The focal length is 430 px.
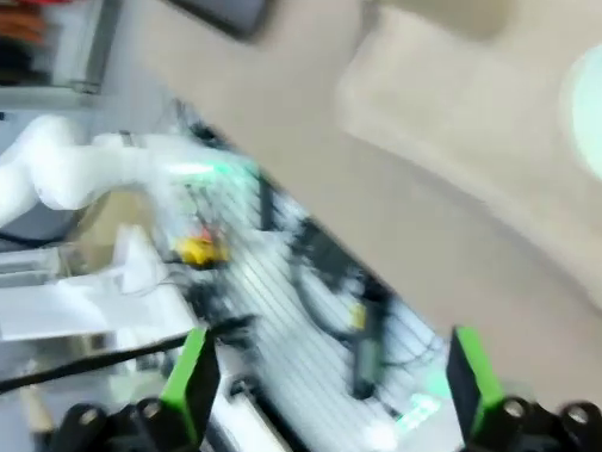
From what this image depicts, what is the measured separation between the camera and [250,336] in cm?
95.6

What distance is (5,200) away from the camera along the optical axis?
783mm

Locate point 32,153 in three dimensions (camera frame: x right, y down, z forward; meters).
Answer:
(-0.572, -0.149, 0.790)

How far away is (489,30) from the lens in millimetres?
331

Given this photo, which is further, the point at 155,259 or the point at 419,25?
the point at 155,259

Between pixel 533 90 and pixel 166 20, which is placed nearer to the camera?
pixel 533 90

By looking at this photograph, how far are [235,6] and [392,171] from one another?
397mm

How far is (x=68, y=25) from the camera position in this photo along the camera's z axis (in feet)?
11.911

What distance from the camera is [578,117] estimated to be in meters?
0.265

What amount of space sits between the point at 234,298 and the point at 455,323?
0.648 meters

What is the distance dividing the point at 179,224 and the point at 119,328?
345 mm

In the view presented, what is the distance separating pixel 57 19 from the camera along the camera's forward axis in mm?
3524

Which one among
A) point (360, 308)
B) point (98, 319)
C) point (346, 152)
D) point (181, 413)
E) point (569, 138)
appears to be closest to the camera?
point (181, 413)

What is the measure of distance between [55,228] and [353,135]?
447.3 cm

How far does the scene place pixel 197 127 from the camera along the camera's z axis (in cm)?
95.1

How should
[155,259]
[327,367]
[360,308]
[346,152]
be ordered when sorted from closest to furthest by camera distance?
[346,152] → [360,308] → [327,367] → [155,259]

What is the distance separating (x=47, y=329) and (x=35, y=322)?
0.222ft

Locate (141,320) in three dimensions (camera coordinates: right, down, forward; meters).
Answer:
(-0.379, 0.223, 0.963)

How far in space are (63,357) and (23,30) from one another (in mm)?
3041

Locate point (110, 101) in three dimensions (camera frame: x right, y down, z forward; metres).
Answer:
(-1.773, -1.126, 3.626)

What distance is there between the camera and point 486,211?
0.390m

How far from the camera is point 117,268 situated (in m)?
1.299

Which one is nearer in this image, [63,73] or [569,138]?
[569,138]
